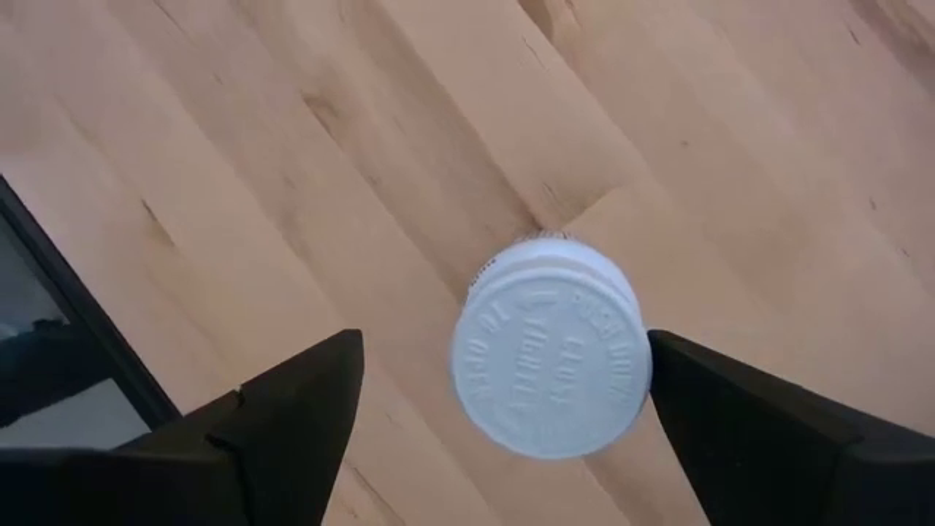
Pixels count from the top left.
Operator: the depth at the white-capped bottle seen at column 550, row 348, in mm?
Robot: Estimated at 97 mm.
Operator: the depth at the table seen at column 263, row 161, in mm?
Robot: Estimated at 211 mm.
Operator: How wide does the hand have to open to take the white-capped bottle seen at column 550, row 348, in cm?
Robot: I'd say 4.1 cm.
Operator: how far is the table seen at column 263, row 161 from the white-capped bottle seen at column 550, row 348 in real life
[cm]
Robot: Best guess: 16.8 cm.
